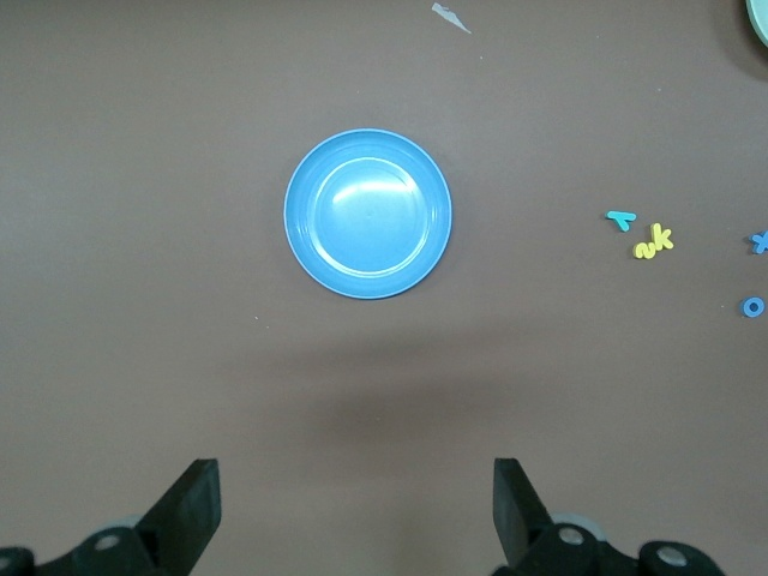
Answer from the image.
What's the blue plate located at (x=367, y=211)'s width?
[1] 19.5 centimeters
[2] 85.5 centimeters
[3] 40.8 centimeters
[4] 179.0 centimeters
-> 1
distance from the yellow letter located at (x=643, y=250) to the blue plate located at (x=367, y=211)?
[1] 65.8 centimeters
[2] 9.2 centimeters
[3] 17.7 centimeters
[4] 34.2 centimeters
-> 4
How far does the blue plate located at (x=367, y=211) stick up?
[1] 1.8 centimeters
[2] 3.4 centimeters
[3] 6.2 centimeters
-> 1
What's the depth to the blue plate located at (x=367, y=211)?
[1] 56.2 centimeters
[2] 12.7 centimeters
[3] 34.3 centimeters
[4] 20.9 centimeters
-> 1
